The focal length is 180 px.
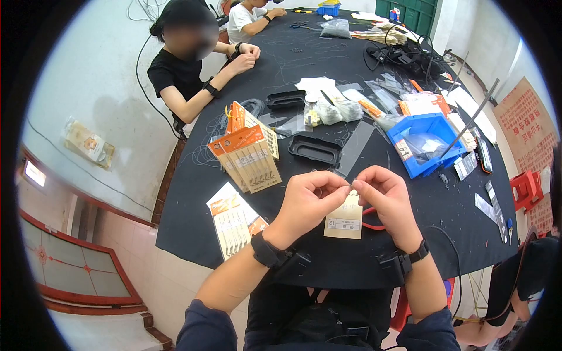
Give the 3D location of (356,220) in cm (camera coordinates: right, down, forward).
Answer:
(12.1, 6.3, 31.8)

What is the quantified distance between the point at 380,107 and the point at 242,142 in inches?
15.48

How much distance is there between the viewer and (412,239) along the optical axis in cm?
21.8

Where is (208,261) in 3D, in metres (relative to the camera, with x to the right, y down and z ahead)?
(-0.173, 0.156, 0.325)

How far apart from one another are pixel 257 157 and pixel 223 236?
17.4cm

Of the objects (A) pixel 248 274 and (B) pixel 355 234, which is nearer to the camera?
(A) pixel 248 274

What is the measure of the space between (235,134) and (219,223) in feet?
0.623

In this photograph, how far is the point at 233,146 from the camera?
0.285 metres

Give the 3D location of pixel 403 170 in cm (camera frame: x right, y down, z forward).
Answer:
(25.6, -3.9, 35.5)

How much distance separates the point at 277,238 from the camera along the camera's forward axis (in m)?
0.253

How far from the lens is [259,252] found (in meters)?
0.251

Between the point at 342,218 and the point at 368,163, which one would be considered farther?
the point at 368,163

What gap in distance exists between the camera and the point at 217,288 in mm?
252

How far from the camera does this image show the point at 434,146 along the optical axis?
311 millimetres

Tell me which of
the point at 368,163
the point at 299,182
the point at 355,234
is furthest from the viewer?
the point at 368,163

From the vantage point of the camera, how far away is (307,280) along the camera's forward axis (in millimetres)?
300

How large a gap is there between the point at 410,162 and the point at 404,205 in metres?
0.154

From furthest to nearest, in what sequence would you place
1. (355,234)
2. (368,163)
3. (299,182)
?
(368,163) → (355,234) → (299,182)

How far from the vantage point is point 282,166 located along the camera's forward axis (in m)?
0.389

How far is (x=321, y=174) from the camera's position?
0.824 ft

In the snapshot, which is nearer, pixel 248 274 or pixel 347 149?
pixel 248 274

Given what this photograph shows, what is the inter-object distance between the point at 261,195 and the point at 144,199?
3.608 ft

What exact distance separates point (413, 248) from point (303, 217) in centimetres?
18.0
